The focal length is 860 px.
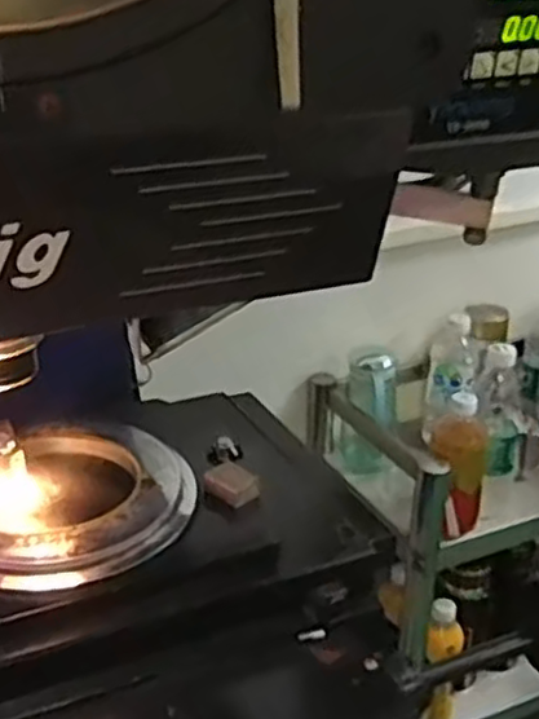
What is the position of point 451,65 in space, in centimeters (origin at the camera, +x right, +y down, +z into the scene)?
(7.3, -12.0, 36.3)

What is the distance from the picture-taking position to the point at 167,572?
1.485 feet

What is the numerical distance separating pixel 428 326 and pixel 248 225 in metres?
0.99

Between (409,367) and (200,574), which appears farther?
(409,367)

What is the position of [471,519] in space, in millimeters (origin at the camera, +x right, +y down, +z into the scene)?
(244, 198, 1077)

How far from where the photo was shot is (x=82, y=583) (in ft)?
1.38

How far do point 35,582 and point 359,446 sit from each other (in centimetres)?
84.7

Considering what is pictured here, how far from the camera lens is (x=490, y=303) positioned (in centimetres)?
126.5

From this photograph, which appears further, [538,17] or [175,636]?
[538,17]

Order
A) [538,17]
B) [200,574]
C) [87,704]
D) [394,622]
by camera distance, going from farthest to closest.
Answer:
[394,622] → [538,17] → [200,574] → [87,704]

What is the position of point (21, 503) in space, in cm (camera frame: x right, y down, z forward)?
(-13.7, 8.0, 45.6)

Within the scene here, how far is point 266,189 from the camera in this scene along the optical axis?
34.3 cm

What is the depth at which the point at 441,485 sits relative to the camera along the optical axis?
42.11 inches

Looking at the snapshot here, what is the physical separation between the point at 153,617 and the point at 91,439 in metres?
0.12

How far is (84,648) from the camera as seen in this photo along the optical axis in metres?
0.42

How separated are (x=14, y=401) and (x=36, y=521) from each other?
8.39 inches

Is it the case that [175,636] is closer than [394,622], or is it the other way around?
[175,636]

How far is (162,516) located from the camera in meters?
0.46

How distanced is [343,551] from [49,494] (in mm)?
166

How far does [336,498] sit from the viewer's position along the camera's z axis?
508 mm

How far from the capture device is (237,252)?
0.35 m

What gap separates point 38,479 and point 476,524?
2.516ft

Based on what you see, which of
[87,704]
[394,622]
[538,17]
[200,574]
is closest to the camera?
[87,704]
